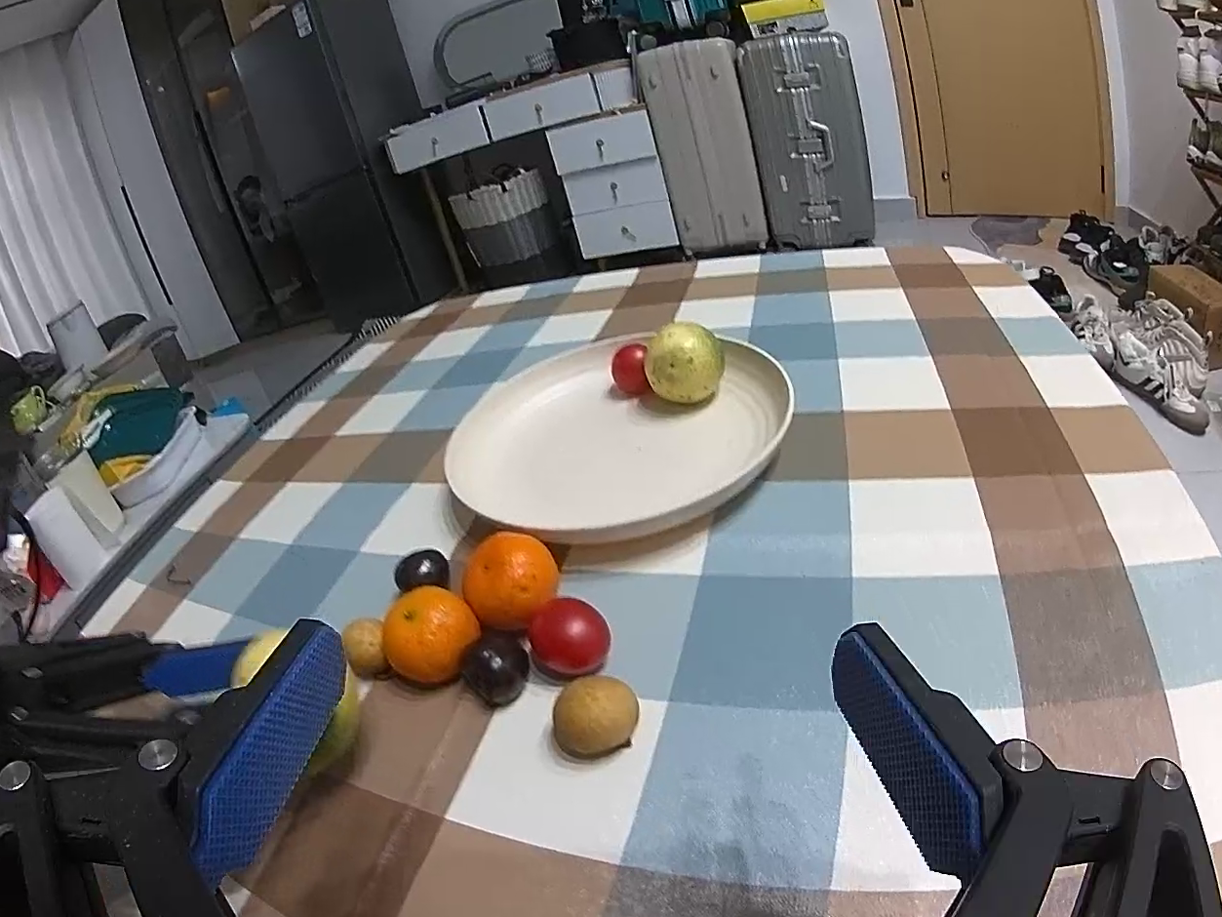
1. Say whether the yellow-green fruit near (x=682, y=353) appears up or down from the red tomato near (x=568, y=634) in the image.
up
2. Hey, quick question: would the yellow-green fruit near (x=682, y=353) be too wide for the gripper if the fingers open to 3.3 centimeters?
Yep.
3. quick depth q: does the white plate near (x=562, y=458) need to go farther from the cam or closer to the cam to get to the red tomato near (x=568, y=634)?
closer
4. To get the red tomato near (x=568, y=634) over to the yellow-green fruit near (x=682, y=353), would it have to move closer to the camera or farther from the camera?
farther
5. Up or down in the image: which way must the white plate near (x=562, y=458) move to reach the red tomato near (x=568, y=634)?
down
